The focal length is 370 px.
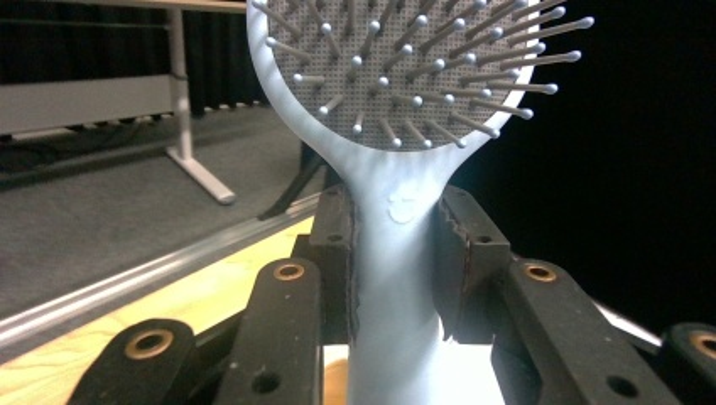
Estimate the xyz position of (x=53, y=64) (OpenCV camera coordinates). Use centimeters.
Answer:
(-104.9, -47.5, 125.5)

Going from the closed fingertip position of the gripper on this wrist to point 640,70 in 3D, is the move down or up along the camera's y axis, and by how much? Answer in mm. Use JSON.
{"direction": "up", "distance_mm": 140}

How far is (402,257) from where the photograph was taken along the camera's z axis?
93 millimetres

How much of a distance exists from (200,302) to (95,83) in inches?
52.92

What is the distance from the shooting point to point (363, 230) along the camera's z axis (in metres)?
0.092

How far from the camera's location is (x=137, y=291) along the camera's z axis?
41.87 inches

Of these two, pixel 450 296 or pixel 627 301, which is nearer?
pixel 450 296

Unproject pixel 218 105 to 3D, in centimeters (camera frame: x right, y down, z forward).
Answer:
(-81.4, -57.2, 215.7)

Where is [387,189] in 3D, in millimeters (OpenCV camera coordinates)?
(8, -3, 89)

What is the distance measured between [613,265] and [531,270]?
0.470 m

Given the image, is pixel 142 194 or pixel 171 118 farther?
pixel 171 118

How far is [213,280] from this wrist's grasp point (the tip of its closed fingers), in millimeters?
305

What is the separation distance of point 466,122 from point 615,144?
0.419 metres

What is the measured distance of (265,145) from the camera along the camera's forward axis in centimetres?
195.7

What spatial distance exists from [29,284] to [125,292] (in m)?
0.249

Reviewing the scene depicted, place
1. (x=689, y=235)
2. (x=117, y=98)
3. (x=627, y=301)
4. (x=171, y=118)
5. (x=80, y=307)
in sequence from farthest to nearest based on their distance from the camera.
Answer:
(x=171, y=118)
(x=117, y=98)
(x=80, y=307)
(x=627, y=301)
(x=689, y=235)

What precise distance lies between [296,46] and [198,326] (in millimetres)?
305

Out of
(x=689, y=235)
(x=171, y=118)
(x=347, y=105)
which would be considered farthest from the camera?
(x=171, y=118)

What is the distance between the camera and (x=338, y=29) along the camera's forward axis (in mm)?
79

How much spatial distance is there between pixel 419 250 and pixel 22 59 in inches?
64.15

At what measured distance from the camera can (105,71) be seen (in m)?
1.377

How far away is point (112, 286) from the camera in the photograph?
105.3 cm

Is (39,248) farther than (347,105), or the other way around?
(39,248)

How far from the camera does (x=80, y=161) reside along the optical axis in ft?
5.029

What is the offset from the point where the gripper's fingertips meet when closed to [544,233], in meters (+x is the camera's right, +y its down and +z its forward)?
(0.239, 0.035, 0.369)

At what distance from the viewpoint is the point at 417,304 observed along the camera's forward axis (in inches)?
3.74

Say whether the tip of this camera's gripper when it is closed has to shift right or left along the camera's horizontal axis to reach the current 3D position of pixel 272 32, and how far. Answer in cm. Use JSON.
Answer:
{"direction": "left", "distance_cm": 3.0}
